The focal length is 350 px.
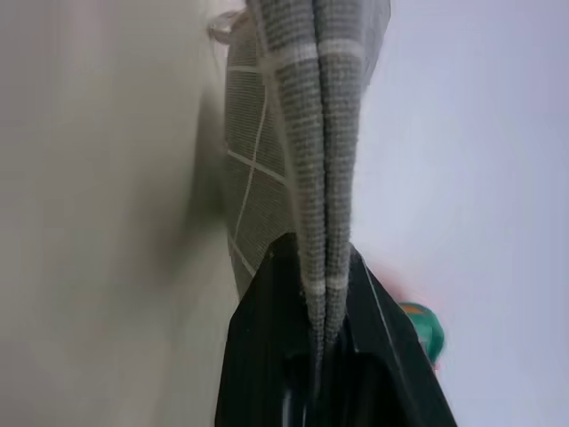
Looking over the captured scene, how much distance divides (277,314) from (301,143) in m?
0.029

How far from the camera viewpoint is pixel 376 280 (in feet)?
0.222

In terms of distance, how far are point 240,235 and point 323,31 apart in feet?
0.286

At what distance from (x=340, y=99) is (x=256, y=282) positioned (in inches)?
1.47

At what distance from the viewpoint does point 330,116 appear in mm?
59

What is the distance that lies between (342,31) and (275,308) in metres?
0.047

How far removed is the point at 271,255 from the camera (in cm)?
7.4

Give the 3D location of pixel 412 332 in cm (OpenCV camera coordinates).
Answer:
(2.2, 2.0, 6.0)

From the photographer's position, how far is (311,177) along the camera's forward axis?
59 millimetres

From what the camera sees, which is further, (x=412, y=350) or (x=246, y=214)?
(x=246, y=214)

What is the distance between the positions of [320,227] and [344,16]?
3.4 centimetres

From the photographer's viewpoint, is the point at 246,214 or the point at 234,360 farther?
the point at 246,214

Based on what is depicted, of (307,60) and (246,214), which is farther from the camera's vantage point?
(246,214)

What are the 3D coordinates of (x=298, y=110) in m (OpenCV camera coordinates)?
(0.002, -0.017, 0.058)

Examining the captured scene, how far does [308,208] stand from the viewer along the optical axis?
0.195 ft

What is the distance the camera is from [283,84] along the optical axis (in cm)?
5.8

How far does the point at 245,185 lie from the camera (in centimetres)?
13.0

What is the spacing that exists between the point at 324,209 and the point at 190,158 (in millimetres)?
120

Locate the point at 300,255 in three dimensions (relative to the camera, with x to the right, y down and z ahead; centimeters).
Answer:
(0.3, 0.7, 6.2)

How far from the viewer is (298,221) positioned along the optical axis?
0.063m

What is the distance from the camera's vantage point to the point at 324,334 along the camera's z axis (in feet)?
0.199
